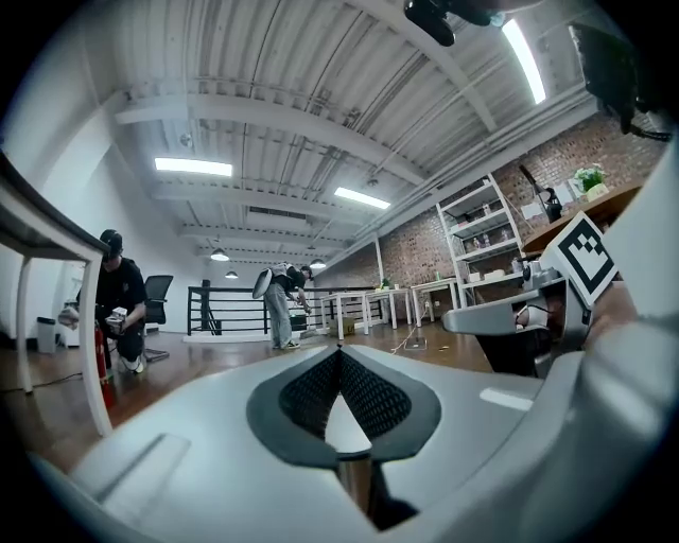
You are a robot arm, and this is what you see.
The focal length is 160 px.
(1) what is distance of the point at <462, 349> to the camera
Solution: 117.6 cm.
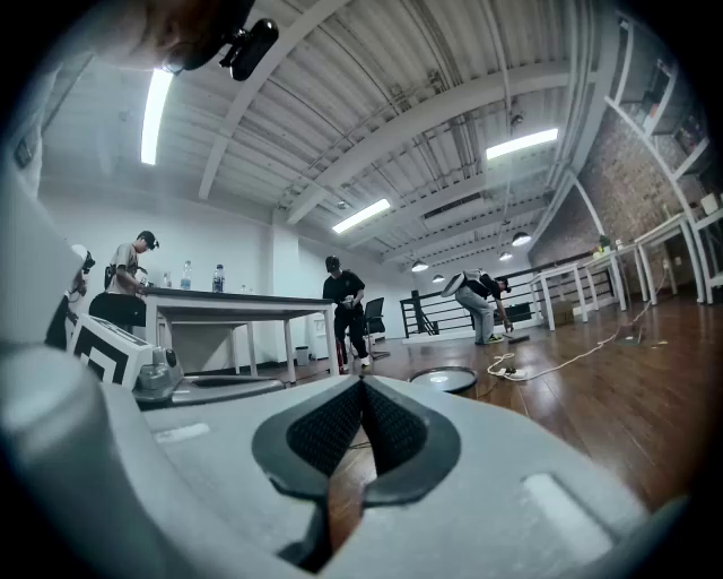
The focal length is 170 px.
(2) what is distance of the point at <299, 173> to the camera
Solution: 215.7 cm.
